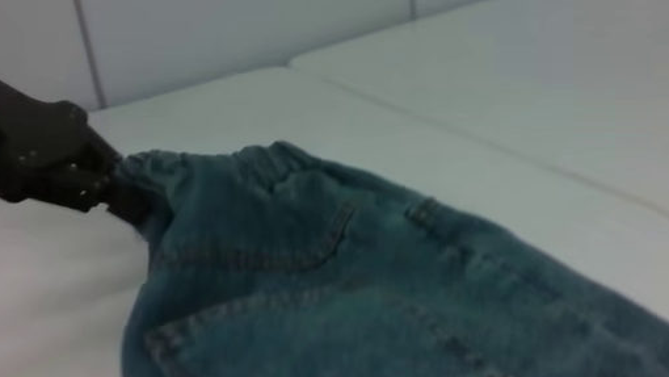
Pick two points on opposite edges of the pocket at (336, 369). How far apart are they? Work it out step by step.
Actual size ≈ 15.7 cm
Opposite edges: (160, 369), (493, 369)
Size in the image = 493 − 160 = 333 px
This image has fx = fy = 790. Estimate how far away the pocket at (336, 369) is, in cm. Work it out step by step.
Depth = focal length × actual size / size in the image = 790 × 15.7 / 333 = 37.2 cm
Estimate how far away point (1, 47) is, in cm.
73.8
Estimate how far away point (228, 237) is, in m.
0.45
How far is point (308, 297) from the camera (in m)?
0.42
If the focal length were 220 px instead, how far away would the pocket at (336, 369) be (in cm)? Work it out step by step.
Depth = focal length × actual size / size in the image = 220 × 15.7 / 333 = 10.4 cm
